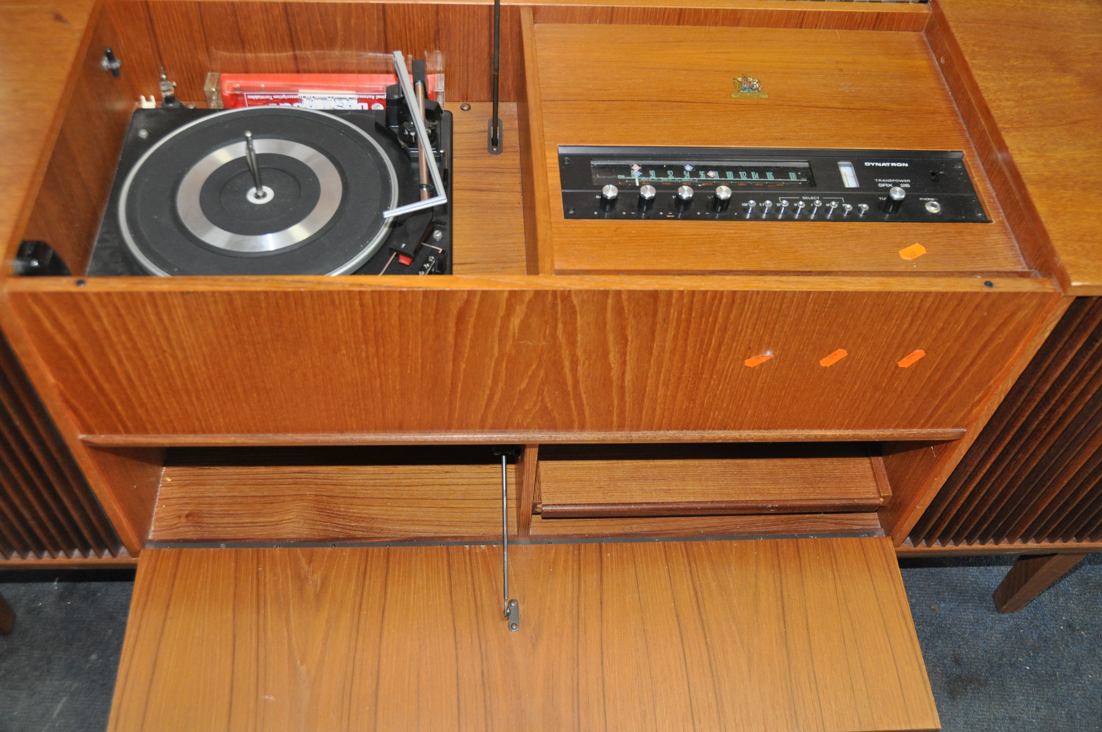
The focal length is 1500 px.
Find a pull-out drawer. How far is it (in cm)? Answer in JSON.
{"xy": [709, 479], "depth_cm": 156.0}
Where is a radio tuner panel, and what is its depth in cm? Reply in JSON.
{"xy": [767, 183], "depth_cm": 136.1}
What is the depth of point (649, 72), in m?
1.439
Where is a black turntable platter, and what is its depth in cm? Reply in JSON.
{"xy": [245, 224], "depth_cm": 133.7}
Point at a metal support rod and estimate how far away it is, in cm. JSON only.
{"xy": [505, 545], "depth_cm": 146.4}
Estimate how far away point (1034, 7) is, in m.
1.463
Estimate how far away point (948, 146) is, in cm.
139.3
